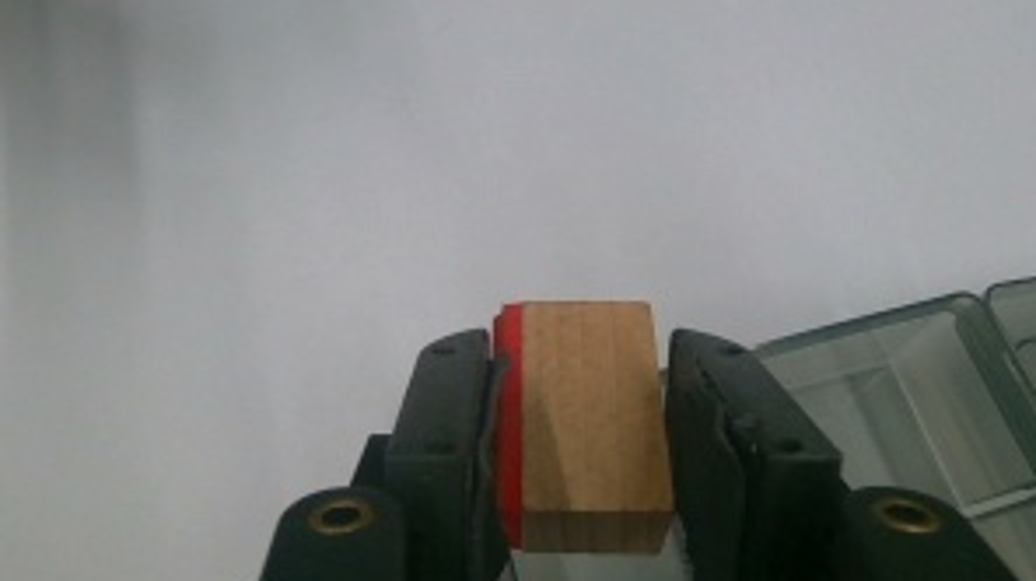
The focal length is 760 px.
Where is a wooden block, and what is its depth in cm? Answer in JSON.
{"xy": [582, 435], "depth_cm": 8.8}
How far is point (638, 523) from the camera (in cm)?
8.5
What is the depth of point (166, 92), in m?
0.25
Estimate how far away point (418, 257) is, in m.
0.23
